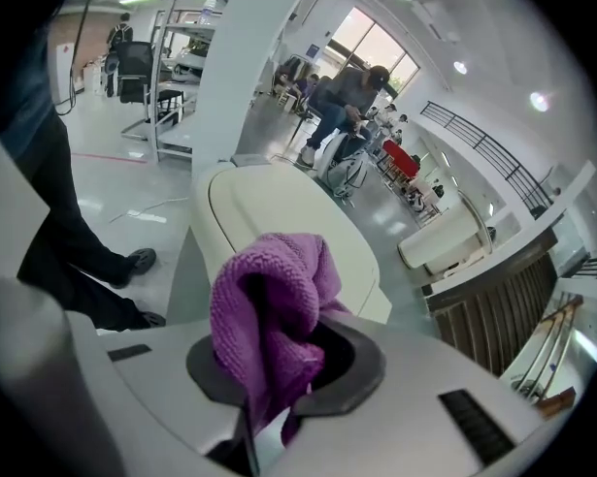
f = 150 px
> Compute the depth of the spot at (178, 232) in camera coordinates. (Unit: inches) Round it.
~28 inches
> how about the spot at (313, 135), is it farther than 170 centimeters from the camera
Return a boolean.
false
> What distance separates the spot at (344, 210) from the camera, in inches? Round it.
~46 inches
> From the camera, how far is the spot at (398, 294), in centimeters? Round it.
~94 centimeters
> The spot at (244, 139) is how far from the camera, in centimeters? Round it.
~114 centimeters
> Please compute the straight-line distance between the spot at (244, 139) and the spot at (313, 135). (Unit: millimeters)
~637 millimeters
